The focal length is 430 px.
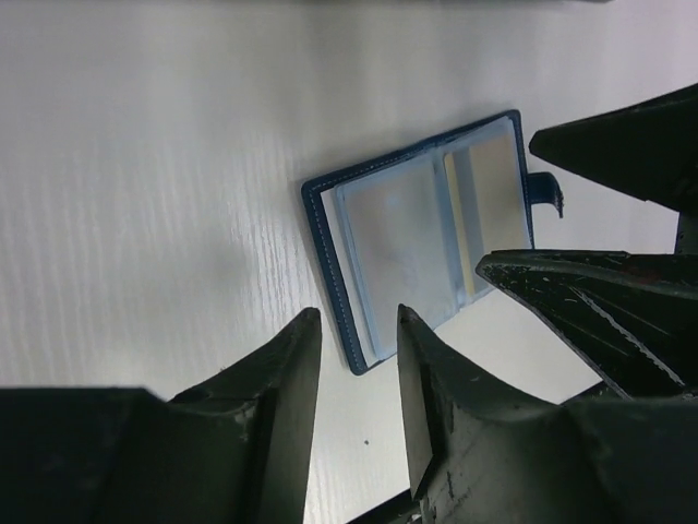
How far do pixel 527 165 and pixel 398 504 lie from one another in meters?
0.229

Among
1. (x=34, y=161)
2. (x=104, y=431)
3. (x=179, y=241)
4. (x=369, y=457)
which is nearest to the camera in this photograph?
(x=104, y=431)

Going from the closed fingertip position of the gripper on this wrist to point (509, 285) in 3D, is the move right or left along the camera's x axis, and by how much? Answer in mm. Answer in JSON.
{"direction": "right", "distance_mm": 60}

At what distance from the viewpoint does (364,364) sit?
0.222m

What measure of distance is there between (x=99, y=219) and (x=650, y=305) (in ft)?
0.626

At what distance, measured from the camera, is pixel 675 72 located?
364 mm

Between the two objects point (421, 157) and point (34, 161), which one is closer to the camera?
point (34, 161)

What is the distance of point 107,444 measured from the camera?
0.032m

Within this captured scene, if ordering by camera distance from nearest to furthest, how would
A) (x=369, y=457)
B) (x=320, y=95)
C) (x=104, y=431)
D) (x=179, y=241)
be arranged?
(x=104, y=431)
(x=179, y=241)
(x=320, y=95)
(x=369, y=457)

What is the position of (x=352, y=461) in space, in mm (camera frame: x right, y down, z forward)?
(-1, 111, 237)

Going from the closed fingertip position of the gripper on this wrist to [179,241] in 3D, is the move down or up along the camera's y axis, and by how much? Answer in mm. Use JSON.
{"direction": "up", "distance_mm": 27}

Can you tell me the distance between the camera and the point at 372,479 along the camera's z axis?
24.8 centimetres

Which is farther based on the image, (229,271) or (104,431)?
(229,271)

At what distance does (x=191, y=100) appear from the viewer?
16.2cm

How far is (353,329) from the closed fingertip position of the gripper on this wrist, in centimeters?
6.7

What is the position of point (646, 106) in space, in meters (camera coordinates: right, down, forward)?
(0.127, -0.068, 0.183)

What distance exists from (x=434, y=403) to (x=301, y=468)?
0.032m

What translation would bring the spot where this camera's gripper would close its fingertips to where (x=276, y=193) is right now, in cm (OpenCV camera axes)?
(-3.5, -4.9, 3.8)

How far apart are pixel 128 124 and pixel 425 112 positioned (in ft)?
0.466

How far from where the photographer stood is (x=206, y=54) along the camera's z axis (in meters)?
0.162

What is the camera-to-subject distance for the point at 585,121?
198 millimetres

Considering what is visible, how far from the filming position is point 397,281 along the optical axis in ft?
0.734

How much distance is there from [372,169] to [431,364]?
0.134 metres

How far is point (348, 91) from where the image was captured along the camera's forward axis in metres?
0.198

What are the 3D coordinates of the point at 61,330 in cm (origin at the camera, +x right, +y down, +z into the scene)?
(-10.5, 2.4, 15.1)

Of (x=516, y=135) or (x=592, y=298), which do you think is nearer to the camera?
(x=592, y=298)

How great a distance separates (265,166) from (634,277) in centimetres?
14.2
